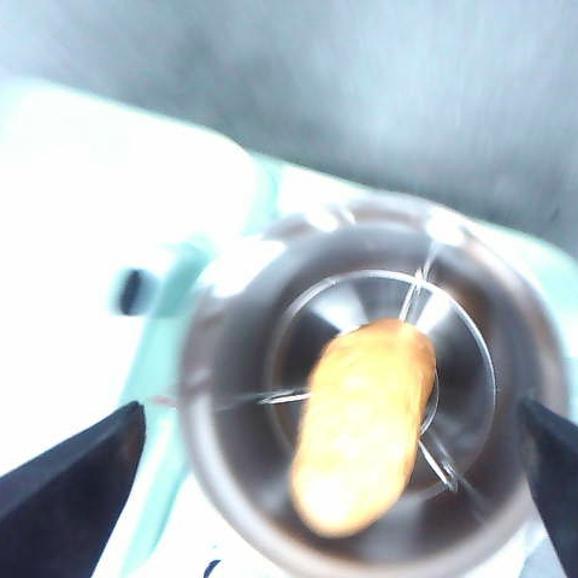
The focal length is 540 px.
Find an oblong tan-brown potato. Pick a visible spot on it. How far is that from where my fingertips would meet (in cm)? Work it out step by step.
Where the fingertips would meet: at (334, 417), depth ~ 12.3 cm
Oblong tan-brown potato: at (372, 378), depth ~ 20.1 cm
Ahead = object depth - fingertip depth = 20.1 - 12.3 = 7.8 cm
Right of the fingertips ~ 1.5 cm
Down from the fingertips ~ 0.4 cm
Straight-line distance = sqrt(ahead**2 + right**2 + down**2) = sqrt(7.8**2 + 1.5**2 + 0.4**2) = 8.0 cm
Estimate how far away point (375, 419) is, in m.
0.190
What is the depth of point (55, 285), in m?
0.291
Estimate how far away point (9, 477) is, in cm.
8.8
